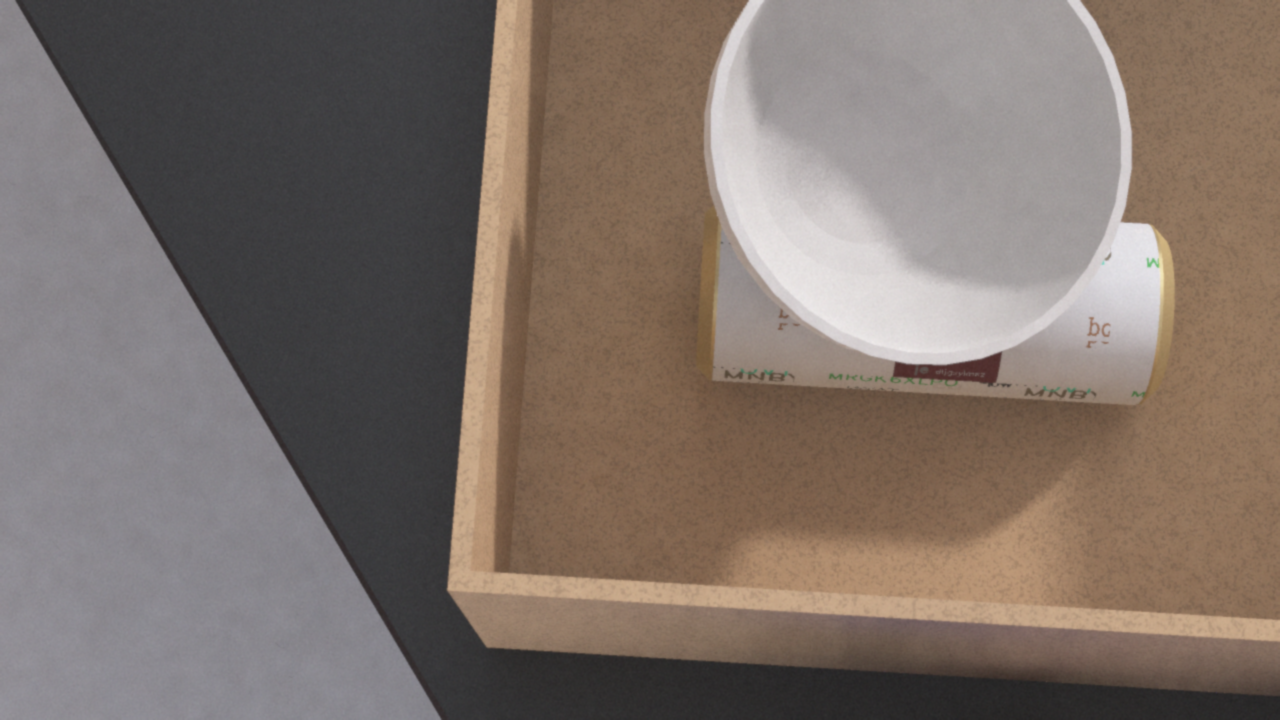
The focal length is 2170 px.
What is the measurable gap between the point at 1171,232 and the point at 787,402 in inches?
5.15

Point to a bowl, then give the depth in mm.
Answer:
(918,166), 613 mm

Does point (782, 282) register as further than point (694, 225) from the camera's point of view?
No

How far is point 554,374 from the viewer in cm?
66.0

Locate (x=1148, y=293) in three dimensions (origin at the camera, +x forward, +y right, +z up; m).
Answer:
(0.609, 0.143, 0.019)

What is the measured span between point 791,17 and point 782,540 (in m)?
0.158

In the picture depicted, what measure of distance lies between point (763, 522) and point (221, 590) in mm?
953

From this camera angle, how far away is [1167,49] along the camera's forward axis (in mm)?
683

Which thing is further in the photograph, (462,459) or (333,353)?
(333,353)

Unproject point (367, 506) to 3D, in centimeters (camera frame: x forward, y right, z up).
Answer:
(65.4, -8.2, -4.4)

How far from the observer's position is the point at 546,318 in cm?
66.4

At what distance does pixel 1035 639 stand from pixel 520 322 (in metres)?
0.180

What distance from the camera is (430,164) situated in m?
0.680

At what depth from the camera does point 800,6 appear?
58.8 cm

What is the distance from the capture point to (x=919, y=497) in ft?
2.131

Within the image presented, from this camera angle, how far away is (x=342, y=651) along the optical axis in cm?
152.2

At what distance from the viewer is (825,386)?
635 millimetres

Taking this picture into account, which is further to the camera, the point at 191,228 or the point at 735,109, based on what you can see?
the point at 191,228
